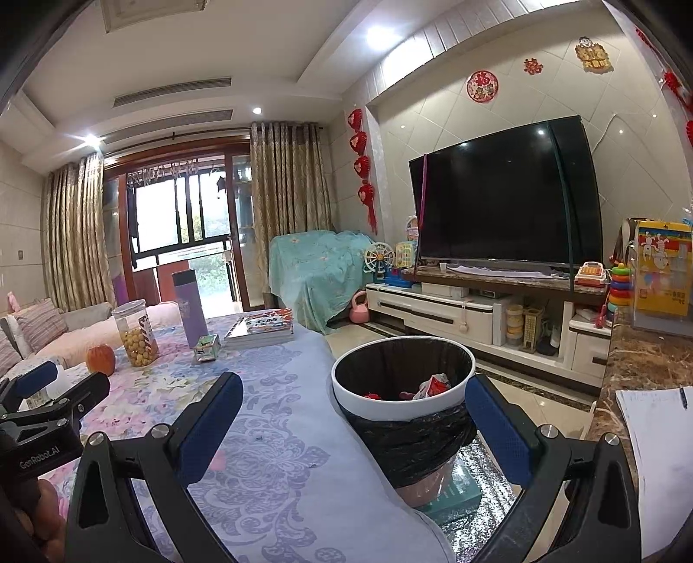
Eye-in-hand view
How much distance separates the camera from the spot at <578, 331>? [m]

Roughly 0.7m.

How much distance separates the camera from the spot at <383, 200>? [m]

Roughly 2.1m.

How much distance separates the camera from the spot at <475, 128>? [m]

Roughly 1.3m.

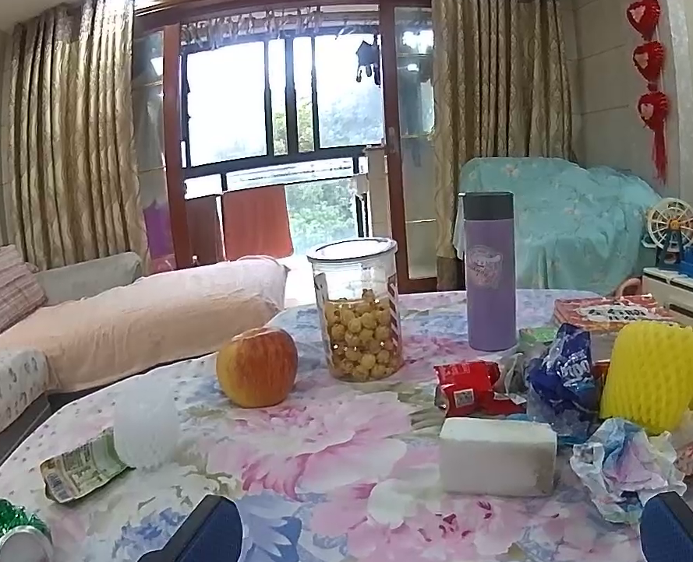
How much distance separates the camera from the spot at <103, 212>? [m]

Roughly 2.4m.

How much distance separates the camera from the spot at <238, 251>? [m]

Roughly 3.9m.

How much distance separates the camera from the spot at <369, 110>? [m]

Roughly 3.9m.

